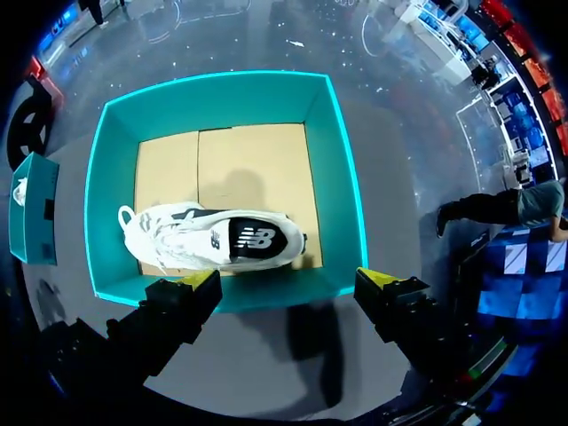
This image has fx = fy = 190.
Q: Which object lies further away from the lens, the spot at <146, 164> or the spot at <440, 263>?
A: The spot at <440, 263>.
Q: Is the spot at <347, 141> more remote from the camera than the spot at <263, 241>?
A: No.
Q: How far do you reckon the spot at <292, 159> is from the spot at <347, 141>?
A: ~14.3 centimeters.
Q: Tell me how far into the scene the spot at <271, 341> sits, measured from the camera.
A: ~29.3 centimeters.
